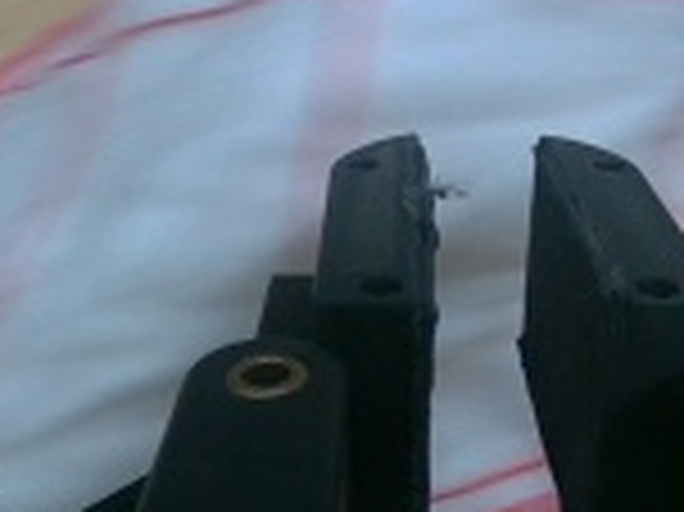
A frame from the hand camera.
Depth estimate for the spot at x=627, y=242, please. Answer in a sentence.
The camera is 80 mm from the spot at x=627, y=242.

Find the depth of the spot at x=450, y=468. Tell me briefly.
148 mm, roughly.

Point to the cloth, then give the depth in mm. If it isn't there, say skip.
x=446, y=6, 194 mm

